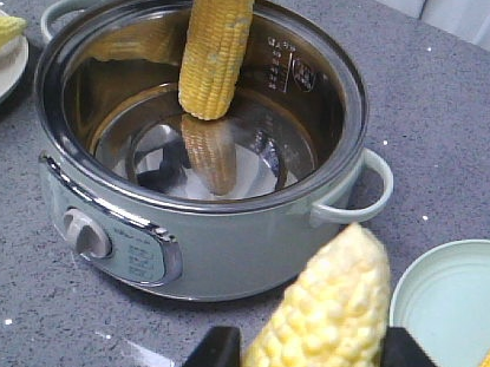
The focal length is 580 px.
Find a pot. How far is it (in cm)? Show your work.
Location: (185, 225)
Edge pixels: (42, 153), (364, 132)
Size in pixels = sqrt((364 - 42)**2 + (153 - 132)**2) = 323 px
True size ~ 22.3 cm
Distance from the camera = focal length * true size / size in pixels = 580 * 22.3 / 323 = 40.0 cm
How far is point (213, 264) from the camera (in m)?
0.41
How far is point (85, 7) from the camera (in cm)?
48.3
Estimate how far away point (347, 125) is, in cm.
43.6
